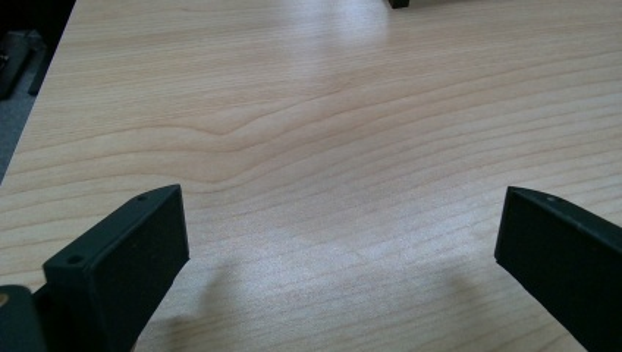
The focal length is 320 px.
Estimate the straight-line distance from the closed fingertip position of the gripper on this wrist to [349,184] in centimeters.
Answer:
1.2

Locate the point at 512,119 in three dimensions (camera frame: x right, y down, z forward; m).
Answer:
(0.089, -0.024, 0.138)

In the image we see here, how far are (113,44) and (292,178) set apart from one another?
0.458 feet

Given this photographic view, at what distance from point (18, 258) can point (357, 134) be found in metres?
0.133

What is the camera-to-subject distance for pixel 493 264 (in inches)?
4.08

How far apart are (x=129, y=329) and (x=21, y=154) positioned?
0.398 ft

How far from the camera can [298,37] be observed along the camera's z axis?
176 mm

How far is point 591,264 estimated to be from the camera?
64mm

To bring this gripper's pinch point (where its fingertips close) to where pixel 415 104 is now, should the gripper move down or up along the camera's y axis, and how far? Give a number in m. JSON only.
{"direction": "up", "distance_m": 0.039}

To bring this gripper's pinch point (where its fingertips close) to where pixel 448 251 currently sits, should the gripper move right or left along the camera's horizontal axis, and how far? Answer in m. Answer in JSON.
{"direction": "right", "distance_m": 0.036}

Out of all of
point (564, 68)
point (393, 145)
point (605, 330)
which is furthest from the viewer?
point (564, 68)

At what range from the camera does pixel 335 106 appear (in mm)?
146

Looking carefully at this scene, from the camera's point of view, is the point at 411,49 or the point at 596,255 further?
the point at 411,49

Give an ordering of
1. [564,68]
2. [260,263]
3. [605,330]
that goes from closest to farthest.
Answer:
[605,330] → [260,263] → [564,68]

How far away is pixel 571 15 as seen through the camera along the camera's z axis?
7.04 inches

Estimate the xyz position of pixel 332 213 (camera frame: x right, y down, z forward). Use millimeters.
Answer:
(8, 14, 116)

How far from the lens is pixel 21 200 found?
0.405 ft

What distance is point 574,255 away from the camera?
0.220 feet

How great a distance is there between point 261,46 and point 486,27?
125 millimetres

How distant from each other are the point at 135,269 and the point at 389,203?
0.277 ft

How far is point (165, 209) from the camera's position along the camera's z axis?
0.242ft

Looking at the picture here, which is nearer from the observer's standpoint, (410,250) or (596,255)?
(596,255)

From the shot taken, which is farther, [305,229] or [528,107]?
[528,107]

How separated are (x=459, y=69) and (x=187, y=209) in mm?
142

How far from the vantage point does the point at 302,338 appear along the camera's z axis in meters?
0.094

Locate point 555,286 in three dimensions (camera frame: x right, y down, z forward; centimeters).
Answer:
(5.6, 2.5, 7.2)

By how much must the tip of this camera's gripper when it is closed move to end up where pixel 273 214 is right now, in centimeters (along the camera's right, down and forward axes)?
(-2.4, 0.8, 0.4)
